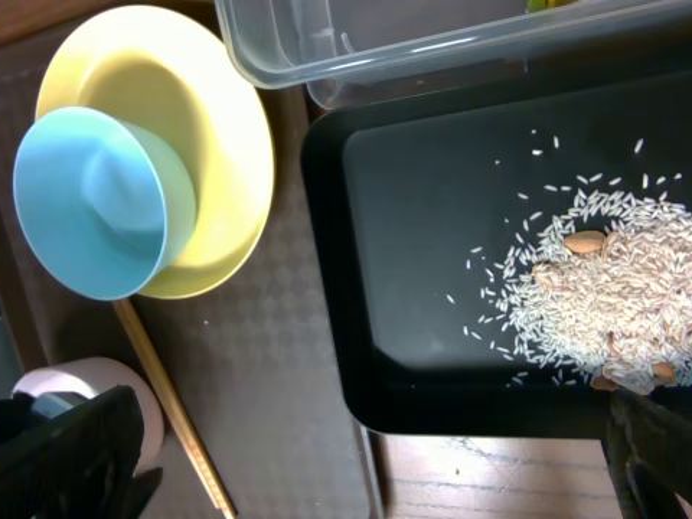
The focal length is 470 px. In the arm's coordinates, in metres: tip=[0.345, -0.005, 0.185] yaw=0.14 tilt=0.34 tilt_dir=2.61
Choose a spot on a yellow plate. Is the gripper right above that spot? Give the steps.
Yellow plate: pixel (142, 67)
Spot straight below the gripper: (456, 249)
Offset right in the picture ≈ -0.209 m
Offset up in the picture ≈ 0.110 m
Picture right, in the arm's axes = (cos(yaw), sin(yaw)) = (cos(0.14), sin(0.14)) = (0.990, 0.140)
Picture up, in the arm's axes = (-sin(yaw), cos(yaw)) = (-0.140, 0.990)
Move = offset right * picture right + offset up * picture up = -0.209 * (0.990, 0.140) + 0.110 * (-0.140, 0.990) = (-0.222, 0.080) m
Target = tip + move = (0.345, -0.005) + (-0.222, 0.080) = (0.123, 0.075) m
Length of the move = sqrt((-0.222)^2 + 0.080^2) = 0.236 m
Lined up (within 0.02 m)? 0.236 >= 0.02, so no
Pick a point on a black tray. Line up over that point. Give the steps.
Black tray: pixel (410, 188)
Spot straight below the gripper: (456, 249)
Offset right in the picture ≈ -0.029 m
Offset up in the picture ≈ 0.035 m
Picture right, in the arm's axes = (cos(yaw), sin(yaw)) = (cos(0.14), sin(0.14)) = (0.990, 0.140)
Picture up, in the arm's axes = (-sin(yaw), cos(yaw)) = (-0.140, 0.990)
Move = offset right * picture right + offset up * picture up = -0.029 * (0.990, 0.140) + 0.035 * (-0.140, 0.990) = (-0.034, 0.031) m
Target = tip + move = (0.345, -0.005) + (-0.034, 0.031) = (0.311, 0.026) m
Length of the move = sqrt((-0.034)^2 + 0.031^2) = 0.046 m
Lined up already (within 0.02 m)? 0.046 >= 0.02, so no
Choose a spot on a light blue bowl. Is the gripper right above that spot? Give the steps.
Light blue bowl: pixel (105, 208)
Spot straight below the gripper: (456, 249)
Offset right in the picture ≈ -0.254 m
Offset up in the picture ≈ 0.016 m
Picture right, in the arm's axes = (cos(yaw), sin(yaw)) = (cos(0.14), sin(0.14)) = (0.990, 0.140)
Picture up, in the arm's axes = (-sin(yaw), cos(yaw)) = (-0.140, 0.990)
Move = offset right * picture right + offset up * picture up = -0.254 * (0.990, 0.140) + 0.016 * (-0.140, 0.990) = (-0.254, -0.020) m
Target = tip + move = (0.345, -0.005) + (-0.254, -0.020) = (0.091, -0.025) m
Length of the move = sqrt((-0.254)^2 + (-0.020)^2) = 0.255 m
Lined up (within 0.02 m)? 0.255 >= 0.02, so no
